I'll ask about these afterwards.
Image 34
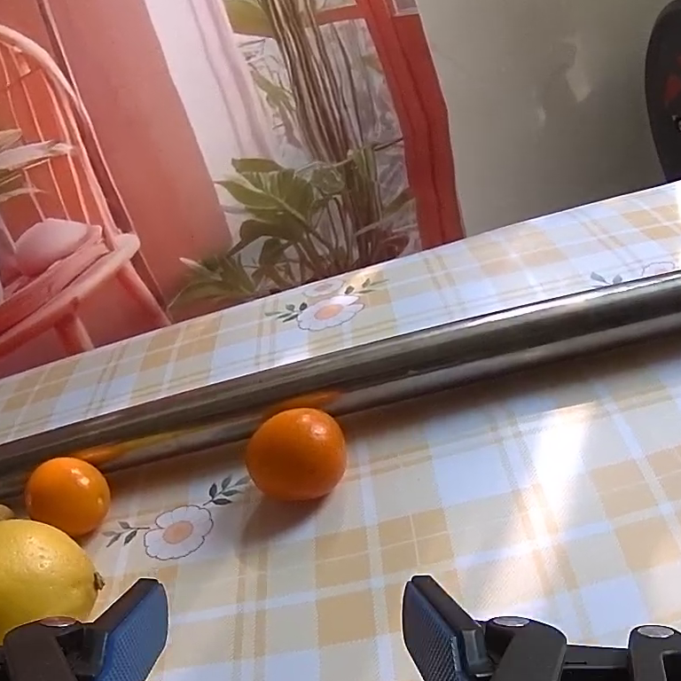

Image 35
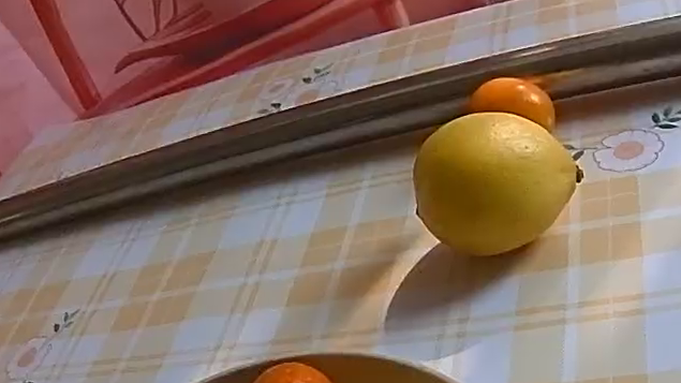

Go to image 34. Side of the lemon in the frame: left.
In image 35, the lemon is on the right.
